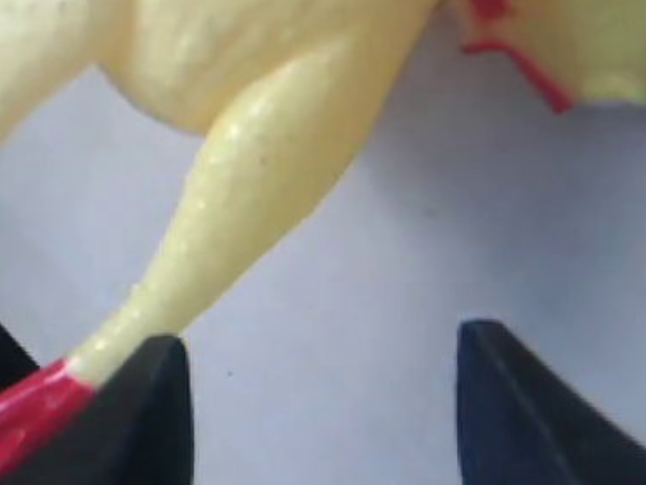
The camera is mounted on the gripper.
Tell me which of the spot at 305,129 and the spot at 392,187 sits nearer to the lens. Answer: the spot at 305,129
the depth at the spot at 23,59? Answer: ~16.9 centimetres
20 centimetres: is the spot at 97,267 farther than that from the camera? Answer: yes
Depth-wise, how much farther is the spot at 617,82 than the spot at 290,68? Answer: ~4.1 centimetres
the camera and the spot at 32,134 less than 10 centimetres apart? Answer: no
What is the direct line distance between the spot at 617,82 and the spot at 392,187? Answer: ~7.9 centimetres
